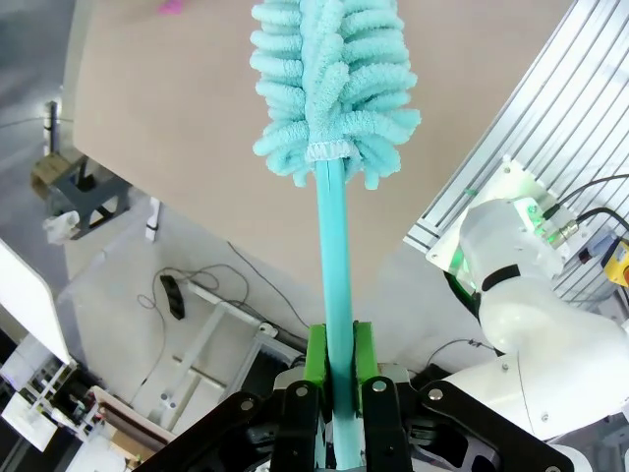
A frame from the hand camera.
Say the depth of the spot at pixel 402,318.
1740 mm
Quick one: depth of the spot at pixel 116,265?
2176 mm
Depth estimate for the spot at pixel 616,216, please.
483 mm
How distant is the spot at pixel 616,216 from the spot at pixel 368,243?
471 mm
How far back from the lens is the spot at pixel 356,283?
563 mm
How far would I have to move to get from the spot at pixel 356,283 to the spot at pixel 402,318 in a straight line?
1271 mm
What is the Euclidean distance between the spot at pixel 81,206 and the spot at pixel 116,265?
883 mm
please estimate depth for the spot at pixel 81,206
1402 mm
